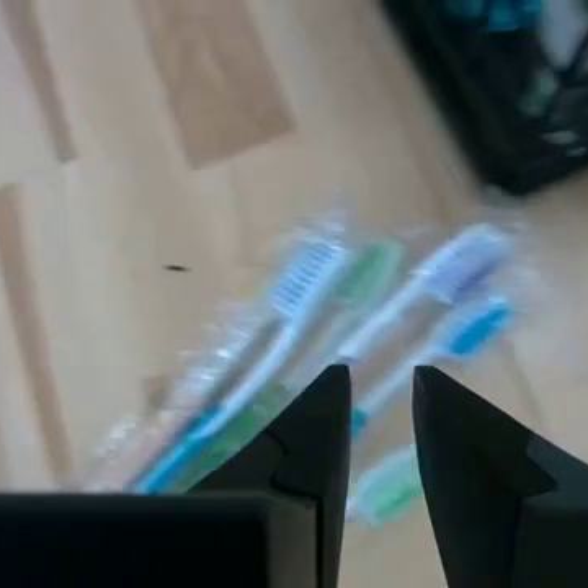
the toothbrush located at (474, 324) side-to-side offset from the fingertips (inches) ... right: 1.5
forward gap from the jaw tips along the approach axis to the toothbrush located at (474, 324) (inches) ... 2.9
